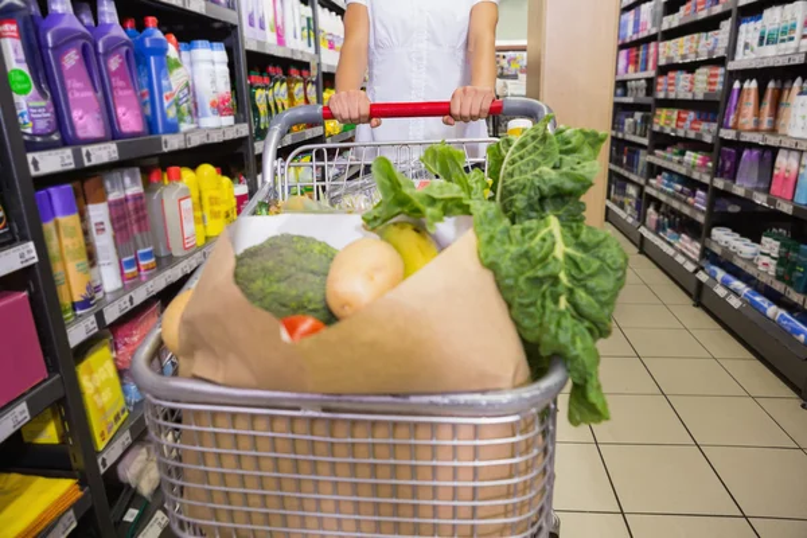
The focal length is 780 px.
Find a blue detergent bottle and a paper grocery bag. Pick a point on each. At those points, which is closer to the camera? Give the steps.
Blue detergent bottle: at (155, 80), depth ≈ 165.5 cm
Paper grocery bag: at (358, 447), depth ≈ 80.7 cm
Compare the depths: 80.7 < 165.5
Closer: paper grocery bag
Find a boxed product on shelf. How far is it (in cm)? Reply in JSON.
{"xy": [101, 390], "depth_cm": 153.3}
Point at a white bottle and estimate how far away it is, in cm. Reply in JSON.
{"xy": [205, 85], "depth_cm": 185.8}
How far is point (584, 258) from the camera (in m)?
0.81
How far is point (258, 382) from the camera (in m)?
0.78
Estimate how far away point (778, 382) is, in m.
2.34
